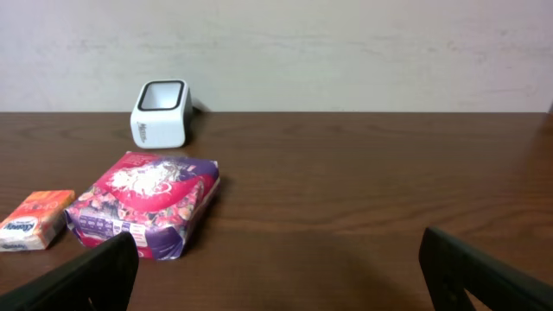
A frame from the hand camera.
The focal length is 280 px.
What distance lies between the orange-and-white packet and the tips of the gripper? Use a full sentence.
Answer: From the end effector fingertips to the orange-and-white packet it is 0.325m.
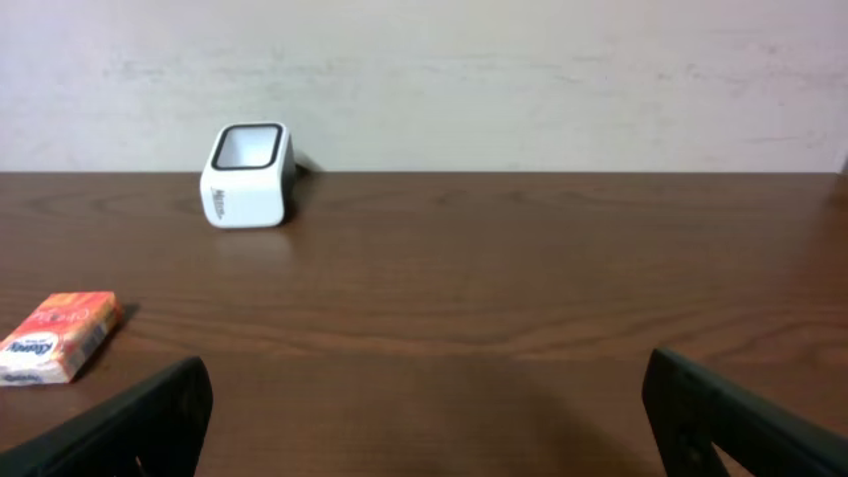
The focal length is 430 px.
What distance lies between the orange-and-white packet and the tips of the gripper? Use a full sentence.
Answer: From the end effector fingertips to the orange-and-white packet it is 0.325m.
